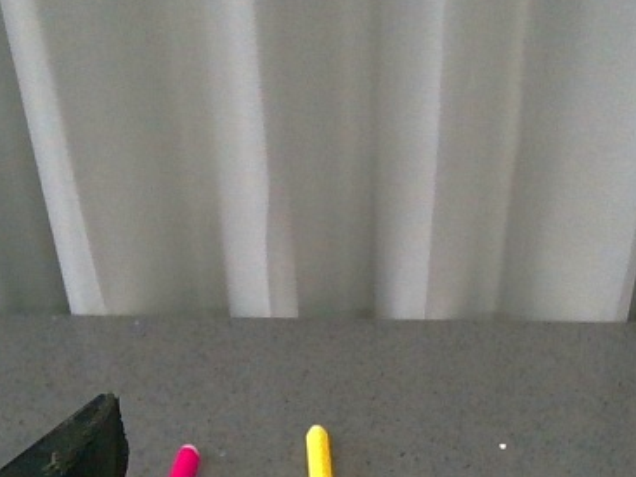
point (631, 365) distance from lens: 0.571 metres
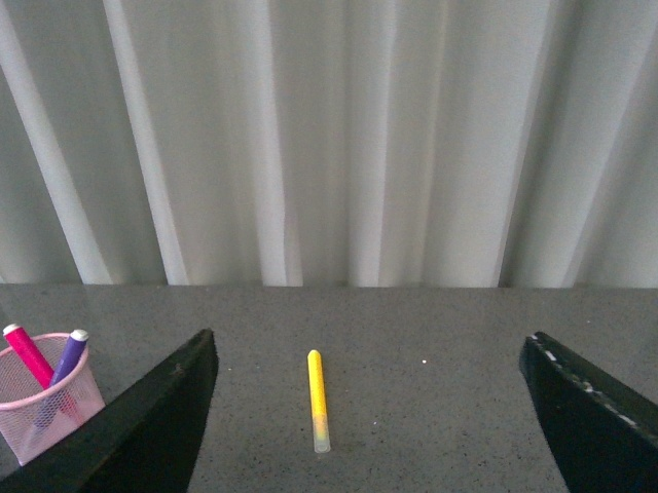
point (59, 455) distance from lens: 0.061 metres
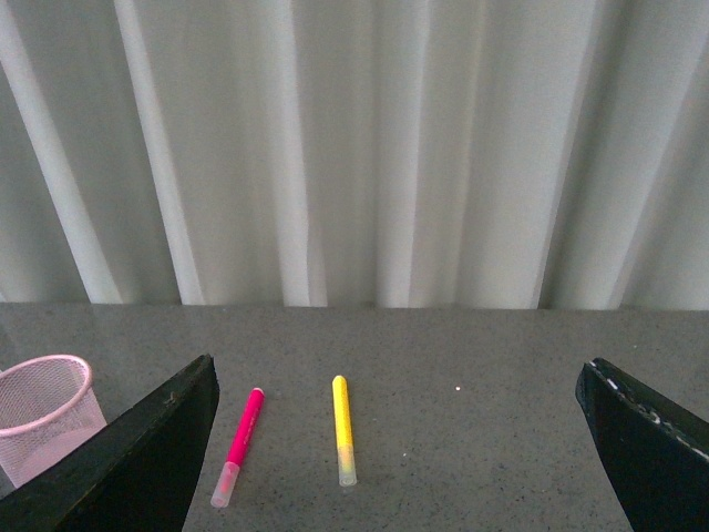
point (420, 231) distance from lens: 0.592 metres
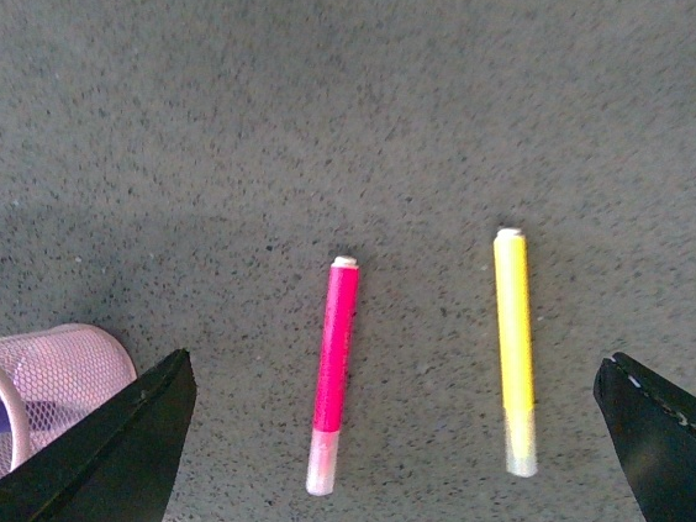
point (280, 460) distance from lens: 0.287 metres
